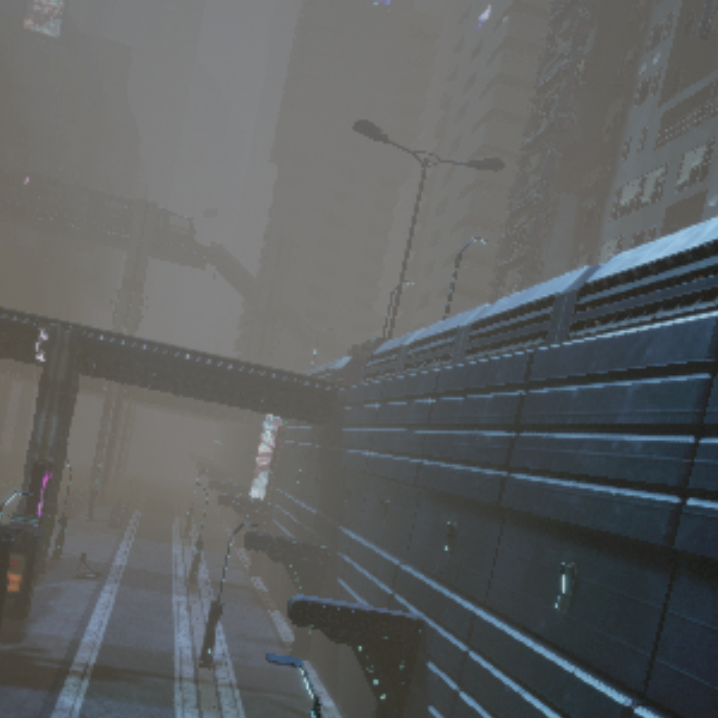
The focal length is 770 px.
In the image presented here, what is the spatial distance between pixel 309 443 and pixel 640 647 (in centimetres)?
3074

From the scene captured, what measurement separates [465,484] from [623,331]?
6384 mm

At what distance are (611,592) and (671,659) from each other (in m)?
1.90

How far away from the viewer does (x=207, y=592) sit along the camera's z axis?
39934mm

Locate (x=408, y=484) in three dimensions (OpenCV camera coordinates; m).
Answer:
(1.50, 4.09, 23.87)

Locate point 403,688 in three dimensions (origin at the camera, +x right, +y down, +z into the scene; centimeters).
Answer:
(119, 879, 1919)

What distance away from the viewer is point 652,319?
14.5 m

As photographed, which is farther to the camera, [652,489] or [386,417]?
[386,417]

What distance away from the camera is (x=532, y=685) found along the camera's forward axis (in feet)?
45.2

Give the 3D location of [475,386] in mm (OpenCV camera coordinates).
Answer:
(2969, 909, 20501)

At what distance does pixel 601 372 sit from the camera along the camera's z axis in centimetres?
1471

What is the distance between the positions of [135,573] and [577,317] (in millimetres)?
32139

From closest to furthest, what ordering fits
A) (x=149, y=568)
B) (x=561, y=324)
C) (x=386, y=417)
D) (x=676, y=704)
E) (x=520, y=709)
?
(x=676, y=704), (x=520, y=709), (x=561, y=324), (x=386, y=417), (x=149, y=568)

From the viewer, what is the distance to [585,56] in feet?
172

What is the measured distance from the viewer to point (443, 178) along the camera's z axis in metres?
81.7

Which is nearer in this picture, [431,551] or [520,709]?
[520,709]

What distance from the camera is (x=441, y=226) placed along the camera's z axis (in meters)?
78.2

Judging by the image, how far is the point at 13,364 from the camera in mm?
65981

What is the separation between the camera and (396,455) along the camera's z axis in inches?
1037

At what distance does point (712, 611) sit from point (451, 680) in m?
8.34

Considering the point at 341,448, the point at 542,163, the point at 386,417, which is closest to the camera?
the point at 386,417

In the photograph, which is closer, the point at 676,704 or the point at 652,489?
the point at 676,704

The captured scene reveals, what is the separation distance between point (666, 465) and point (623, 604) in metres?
2.38
